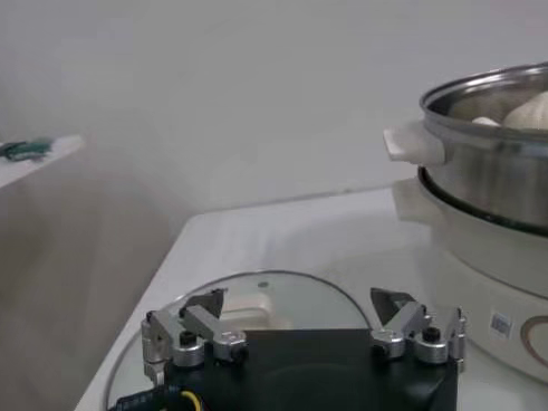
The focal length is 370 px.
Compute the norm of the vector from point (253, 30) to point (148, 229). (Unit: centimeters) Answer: 45.0 cm
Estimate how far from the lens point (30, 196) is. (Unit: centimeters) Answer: 76.9 cm
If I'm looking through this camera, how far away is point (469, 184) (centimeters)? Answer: 28.6 cm
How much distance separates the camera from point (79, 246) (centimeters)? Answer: 81.5 cm
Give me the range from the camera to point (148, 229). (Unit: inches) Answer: 31.0 in
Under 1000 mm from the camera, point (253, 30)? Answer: Yes
